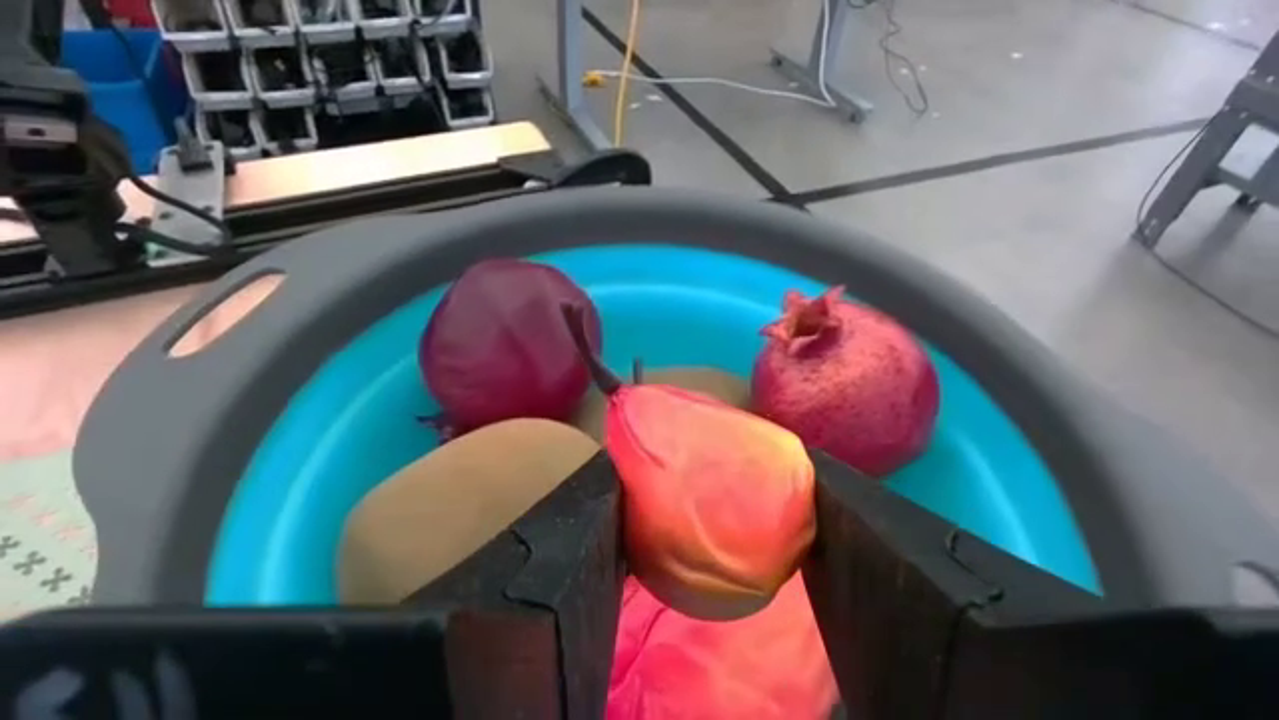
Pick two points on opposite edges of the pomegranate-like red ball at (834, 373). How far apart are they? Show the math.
True size ≈ 4.7 cm
Endpoints: (762, 331), (933, 431)
Apparent size = √((933 − 762)² + (431 − 331)²) = 198 px
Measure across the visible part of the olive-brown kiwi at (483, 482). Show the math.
True size ≈ 5.9 cm
Endpoints: (338, 575), (571, 427)
Apparent size = √((571 − 338)² + (575 − 427)²) = 276 px
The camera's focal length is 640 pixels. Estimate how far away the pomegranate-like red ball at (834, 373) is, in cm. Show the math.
Distance from the camera = focal length × true size / apparent size = 640 × 4.7 / 198 = 15.2 cm
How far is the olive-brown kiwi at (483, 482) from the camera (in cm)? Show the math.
Distance from the camera = focal length × true size / apparent size = 640 × 5.9 / 276 = 13.7 cm
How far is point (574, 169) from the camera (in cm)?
57.3
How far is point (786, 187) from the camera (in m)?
2.157
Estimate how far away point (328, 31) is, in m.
1.725
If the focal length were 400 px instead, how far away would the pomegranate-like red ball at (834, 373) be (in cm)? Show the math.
Distance from the camera = focal length × true size / apparent size = 400 × 4.7 / 198 = 9.5 cm
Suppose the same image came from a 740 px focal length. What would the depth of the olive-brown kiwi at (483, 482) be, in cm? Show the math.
Distance from the camera = focal length × true size / apparent size = 740 × 5.9 / 276 = 15.8 cm
